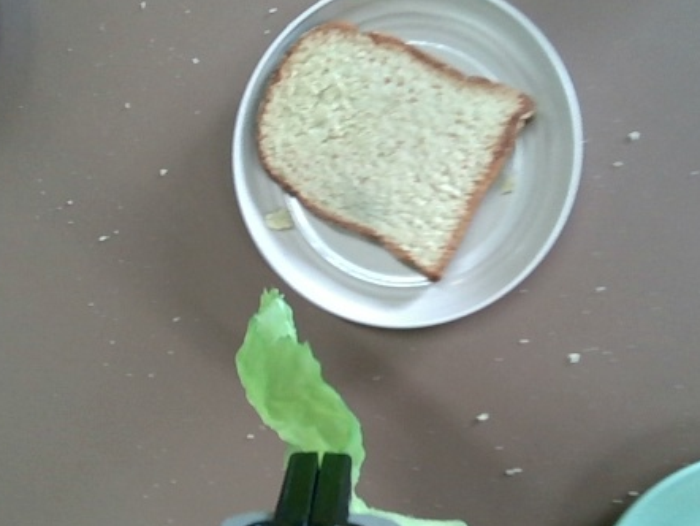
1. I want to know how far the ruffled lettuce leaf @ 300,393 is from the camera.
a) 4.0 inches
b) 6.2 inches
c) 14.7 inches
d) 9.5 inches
b
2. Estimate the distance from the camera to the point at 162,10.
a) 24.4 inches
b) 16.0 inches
b
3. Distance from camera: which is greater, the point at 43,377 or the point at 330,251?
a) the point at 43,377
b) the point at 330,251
a
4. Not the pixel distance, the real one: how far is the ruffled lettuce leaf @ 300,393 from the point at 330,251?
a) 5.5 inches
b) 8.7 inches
b
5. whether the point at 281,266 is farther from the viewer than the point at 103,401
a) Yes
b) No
b
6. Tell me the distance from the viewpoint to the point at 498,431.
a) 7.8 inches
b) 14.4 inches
b
